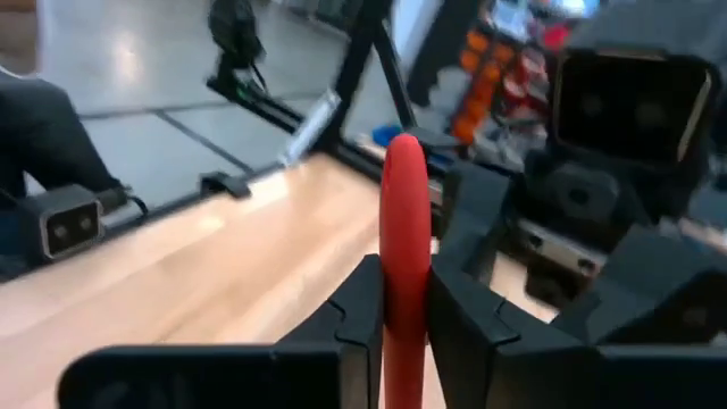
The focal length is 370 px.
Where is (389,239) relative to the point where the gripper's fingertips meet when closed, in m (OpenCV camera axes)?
(-0.005, -0.011, -0.019)

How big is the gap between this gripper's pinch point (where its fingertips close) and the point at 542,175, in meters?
0.084

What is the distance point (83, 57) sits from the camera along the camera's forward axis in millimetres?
2594

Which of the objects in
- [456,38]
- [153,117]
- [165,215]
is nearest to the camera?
[165,215]

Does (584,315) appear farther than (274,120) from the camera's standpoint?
No

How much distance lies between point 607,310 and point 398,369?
0.064 m

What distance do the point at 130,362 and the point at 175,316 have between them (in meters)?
0.293

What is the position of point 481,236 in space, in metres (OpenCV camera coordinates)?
(0.041, 0.011, 0.132)

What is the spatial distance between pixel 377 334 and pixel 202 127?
2664 mm

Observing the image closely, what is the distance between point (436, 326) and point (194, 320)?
263 mm

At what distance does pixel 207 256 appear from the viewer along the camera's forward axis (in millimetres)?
353

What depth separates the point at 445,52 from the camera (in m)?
3.286

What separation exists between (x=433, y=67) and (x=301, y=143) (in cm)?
313.4

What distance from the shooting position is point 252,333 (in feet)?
0.990

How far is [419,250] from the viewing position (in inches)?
3.52

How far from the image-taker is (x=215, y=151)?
226.5cm

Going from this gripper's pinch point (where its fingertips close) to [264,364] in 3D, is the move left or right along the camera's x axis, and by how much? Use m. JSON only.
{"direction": "left", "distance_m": 0.020}

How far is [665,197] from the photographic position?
13.6cm

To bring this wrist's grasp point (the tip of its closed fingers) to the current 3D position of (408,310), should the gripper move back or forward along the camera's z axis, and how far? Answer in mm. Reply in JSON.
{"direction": "back", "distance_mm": 18}

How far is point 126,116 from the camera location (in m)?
2.222

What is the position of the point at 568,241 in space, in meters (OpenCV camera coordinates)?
(0.085, 0.014, 0.153)

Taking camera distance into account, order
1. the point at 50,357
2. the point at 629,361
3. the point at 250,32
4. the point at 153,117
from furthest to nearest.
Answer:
1. the point at 153,117
2. the point at 250,32
3. the point at 50,357
4. the point at 629,361

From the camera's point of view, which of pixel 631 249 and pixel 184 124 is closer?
pixel 631 249

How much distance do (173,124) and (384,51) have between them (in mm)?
2215

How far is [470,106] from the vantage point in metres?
2.455

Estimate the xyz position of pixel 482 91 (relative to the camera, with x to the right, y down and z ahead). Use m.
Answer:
(0.763, -0.752, 2.396)

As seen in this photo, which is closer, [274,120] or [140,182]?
[274,120]
